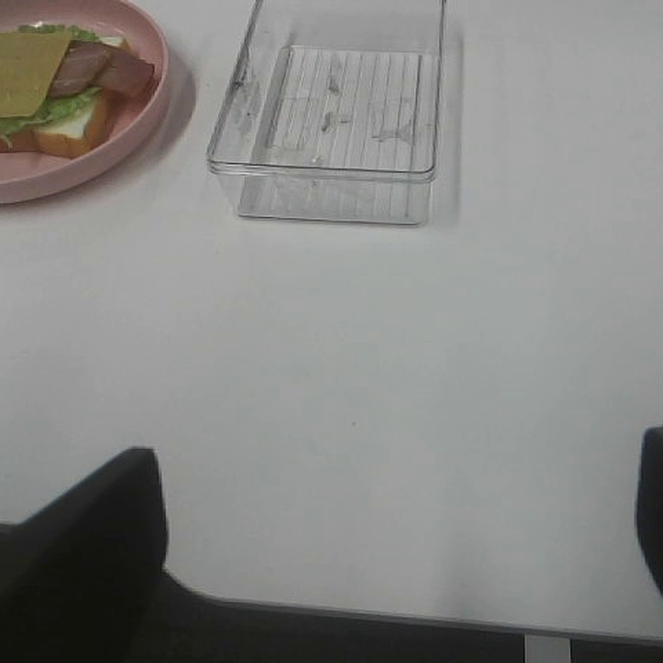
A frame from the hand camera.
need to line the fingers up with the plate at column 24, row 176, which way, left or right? Left
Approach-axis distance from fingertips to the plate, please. 347 mm
